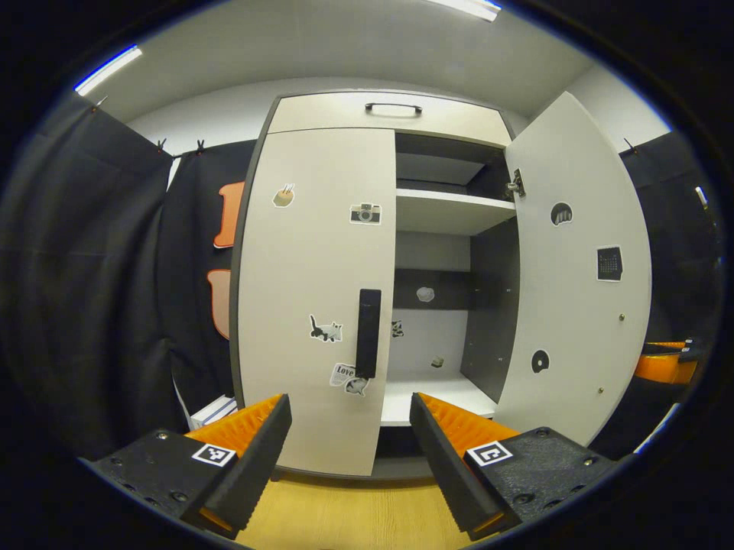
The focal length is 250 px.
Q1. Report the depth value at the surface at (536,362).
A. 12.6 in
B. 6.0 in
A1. A

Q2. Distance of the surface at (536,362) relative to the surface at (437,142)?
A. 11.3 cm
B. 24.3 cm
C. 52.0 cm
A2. C

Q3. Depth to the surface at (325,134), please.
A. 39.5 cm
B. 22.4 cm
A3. A

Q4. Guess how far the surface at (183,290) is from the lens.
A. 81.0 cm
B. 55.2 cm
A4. A

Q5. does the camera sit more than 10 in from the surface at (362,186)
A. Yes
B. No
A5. A

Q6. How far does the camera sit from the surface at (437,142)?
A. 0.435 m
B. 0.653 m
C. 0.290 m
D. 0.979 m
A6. A

